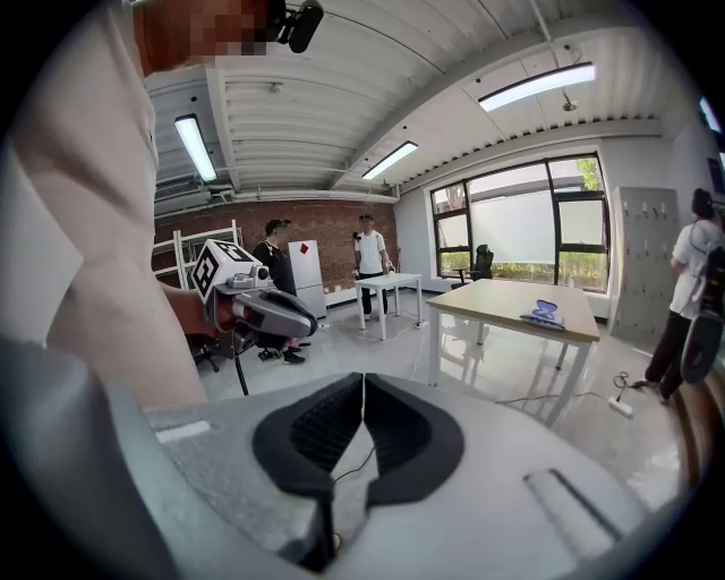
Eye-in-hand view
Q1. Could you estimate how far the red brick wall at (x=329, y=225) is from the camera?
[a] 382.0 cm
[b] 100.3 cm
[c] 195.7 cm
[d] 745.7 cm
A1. a

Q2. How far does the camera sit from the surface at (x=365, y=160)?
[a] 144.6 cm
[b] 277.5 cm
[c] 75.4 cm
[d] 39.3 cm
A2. b

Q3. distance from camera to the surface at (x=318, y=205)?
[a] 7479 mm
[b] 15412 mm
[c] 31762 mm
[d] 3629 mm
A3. d

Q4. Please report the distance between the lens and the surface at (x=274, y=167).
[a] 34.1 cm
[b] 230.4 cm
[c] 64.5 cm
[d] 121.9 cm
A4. b

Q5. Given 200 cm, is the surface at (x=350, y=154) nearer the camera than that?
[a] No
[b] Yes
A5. a

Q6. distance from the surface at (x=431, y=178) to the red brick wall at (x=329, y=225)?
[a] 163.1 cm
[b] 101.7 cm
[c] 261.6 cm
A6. c

